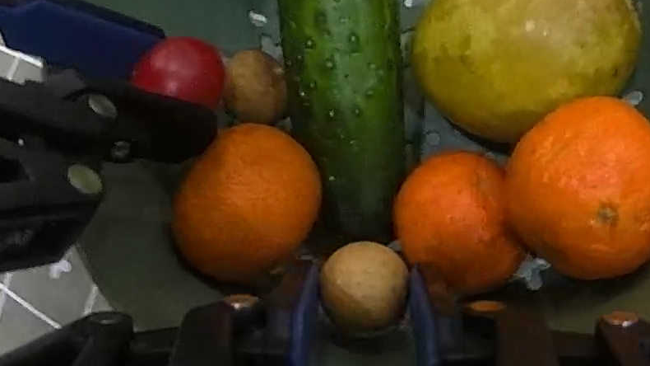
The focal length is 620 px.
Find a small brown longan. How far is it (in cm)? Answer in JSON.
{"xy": [364, 285], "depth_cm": 13.2}
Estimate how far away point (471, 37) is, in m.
0.164
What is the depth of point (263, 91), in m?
0.204
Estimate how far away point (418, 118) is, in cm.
21.1
